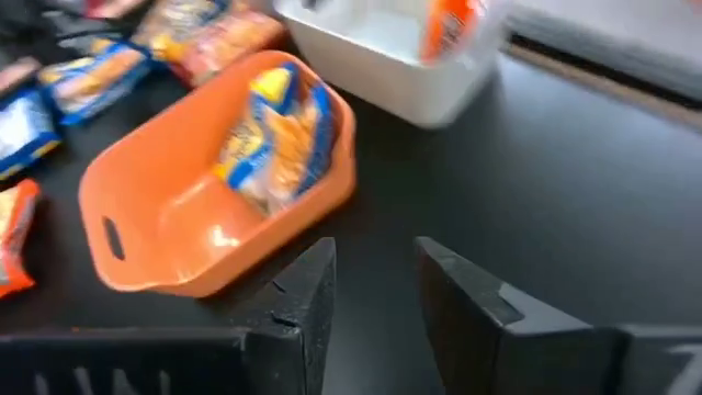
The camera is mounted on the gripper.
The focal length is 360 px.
fingertips to the orange packet seen at (452, 21) along approach axis = 17 cm
the orange tray seen at (179, 235) forward offset from the gripper tips along the gripper's pointing direction = 20 cm
in-hand camera vertical offset from the gripper axis to the orange packet seen at (452, 21) = Up by 8 cm
end effector lateral offset to the orange tray seen at (179, 235) = Left by 17 cm
the orange packet seen at (452, 21) left or right of hand = Right
